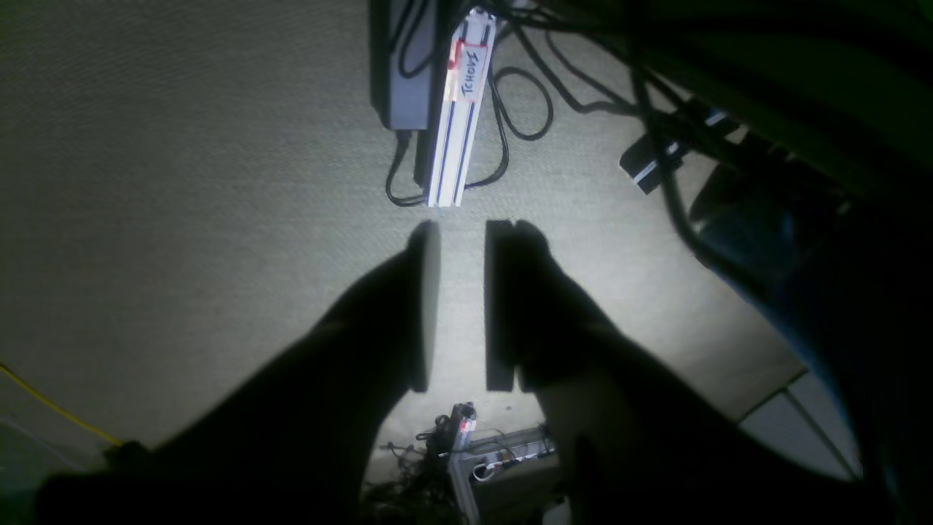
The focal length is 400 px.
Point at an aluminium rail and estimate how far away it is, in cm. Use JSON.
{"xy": [461, 109], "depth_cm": 54.6}
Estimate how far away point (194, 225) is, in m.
0.639
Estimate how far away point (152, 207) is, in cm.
60.2
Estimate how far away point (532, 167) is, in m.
0.728
